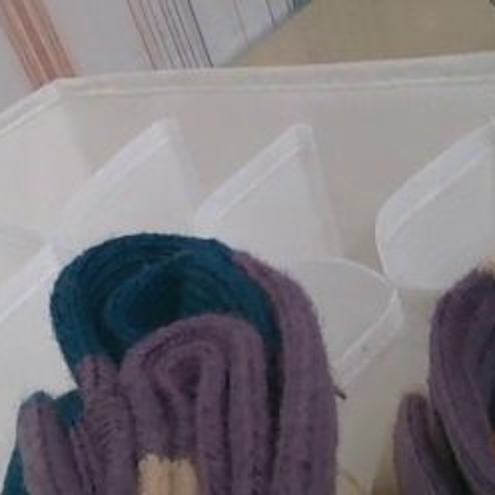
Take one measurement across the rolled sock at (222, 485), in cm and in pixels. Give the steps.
Physical size ≈ 3.2 cm
Opposite edges: (22, 485), (334, 485)
Apparent size = 334 - 22 = 312 px
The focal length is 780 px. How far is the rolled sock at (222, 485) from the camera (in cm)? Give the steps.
Depth = focal length * physical size / apparent size = 780 * 3.2 / 312 = 8.0 cm
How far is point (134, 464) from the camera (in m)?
0.08
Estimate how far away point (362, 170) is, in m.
0.26
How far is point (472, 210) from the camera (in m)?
0.23
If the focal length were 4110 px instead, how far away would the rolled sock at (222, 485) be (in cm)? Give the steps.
Depth = focal length * physical size / apparent size = 4110 * 3.2 / 312 = 42.2 cm
